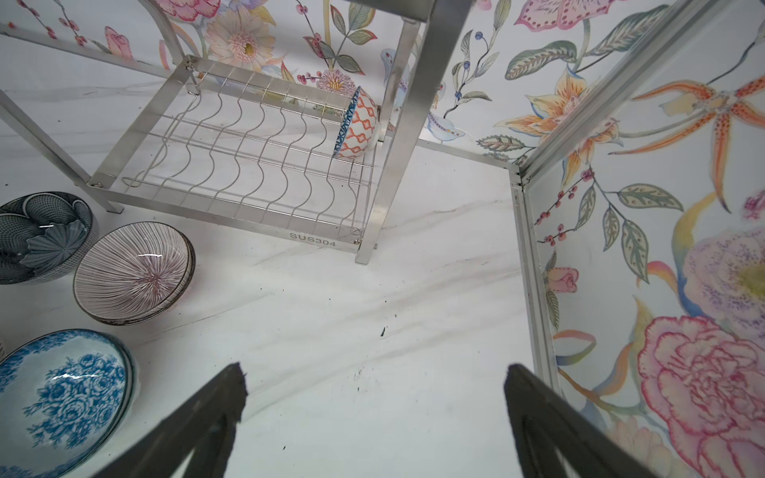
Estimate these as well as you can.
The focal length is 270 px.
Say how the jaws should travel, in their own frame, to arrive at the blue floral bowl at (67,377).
Left by 32.3 centimetres, down by 17.7 centimetres and forward by 12.8 centimetres
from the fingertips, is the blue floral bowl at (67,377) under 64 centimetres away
Yes
